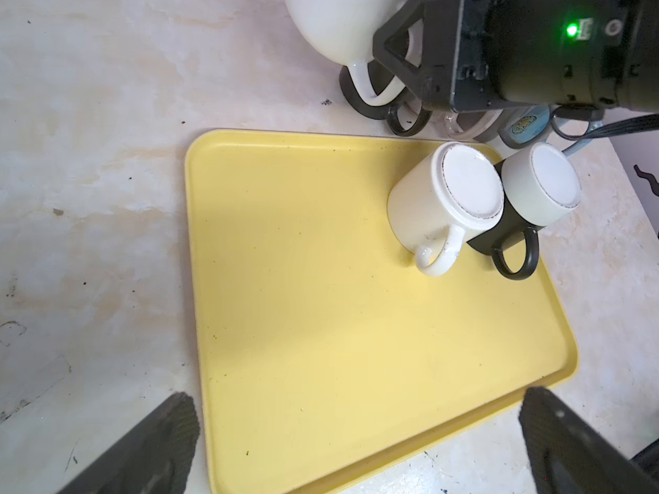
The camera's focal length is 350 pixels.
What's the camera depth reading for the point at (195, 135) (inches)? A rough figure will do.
12
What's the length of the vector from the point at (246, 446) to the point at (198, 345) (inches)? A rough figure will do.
3
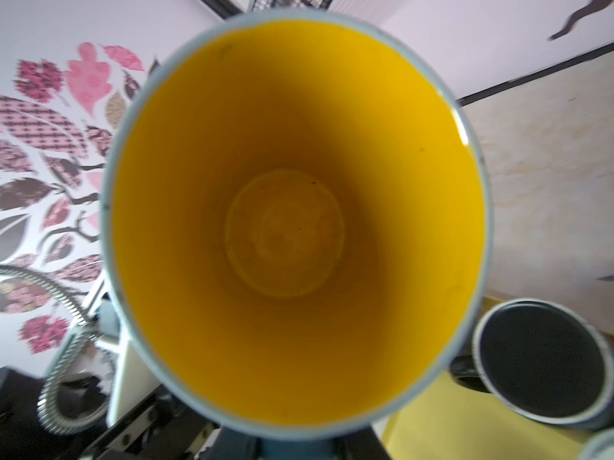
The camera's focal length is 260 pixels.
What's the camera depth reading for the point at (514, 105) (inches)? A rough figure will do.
17
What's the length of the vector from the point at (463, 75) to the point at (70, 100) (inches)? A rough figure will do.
33
